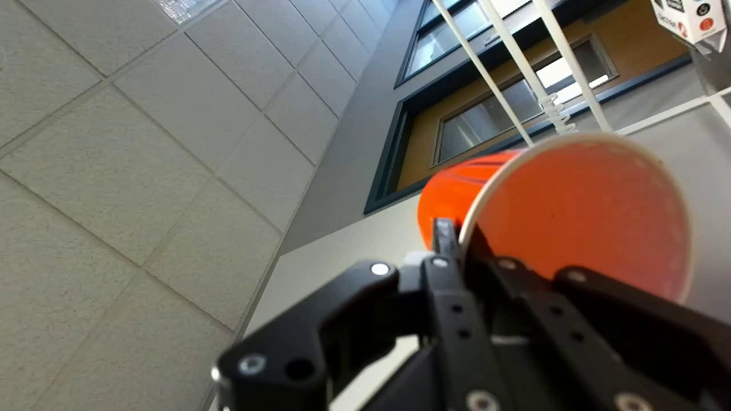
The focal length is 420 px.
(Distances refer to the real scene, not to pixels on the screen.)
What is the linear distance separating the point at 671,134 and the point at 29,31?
2.400 m

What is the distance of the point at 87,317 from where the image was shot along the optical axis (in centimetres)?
169.2

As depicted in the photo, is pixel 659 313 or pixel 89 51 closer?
pixel 659 313

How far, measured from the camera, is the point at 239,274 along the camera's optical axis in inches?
91.31

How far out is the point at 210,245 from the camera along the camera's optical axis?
2.227 m

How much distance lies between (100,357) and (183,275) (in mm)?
485

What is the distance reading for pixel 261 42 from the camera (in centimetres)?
306.2

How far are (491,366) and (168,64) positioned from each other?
2701 mm

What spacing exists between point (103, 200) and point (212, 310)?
72.6cm

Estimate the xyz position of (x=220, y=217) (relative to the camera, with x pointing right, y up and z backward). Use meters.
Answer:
(-0.827, -0.066, -2.333)

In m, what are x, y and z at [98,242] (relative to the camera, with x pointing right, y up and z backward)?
(-1.168, -0.159, -1.809)

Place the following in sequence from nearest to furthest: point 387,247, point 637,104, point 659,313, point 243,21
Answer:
point 659,313 → point 387,247 → point 637,104 → point 243,21

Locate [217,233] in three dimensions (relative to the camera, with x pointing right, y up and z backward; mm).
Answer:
(-826, -155, -2287)

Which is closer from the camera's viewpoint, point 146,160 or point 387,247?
point 387,247

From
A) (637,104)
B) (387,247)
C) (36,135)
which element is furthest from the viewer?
(36,135)

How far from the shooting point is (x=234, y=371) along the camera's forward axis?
83 millimetres

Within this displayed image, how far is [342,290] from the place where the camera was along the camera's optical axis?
0.366ft

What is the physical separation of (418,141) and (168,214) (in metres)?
1.686

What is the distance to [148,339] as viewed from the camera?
1.847 m

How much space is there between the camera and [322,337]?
9.5 cm

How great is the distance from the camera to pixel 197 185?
2.277m

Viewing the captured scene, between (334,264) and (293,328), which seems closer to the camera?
(293,328)

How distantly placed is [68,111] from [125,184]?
39.4cm
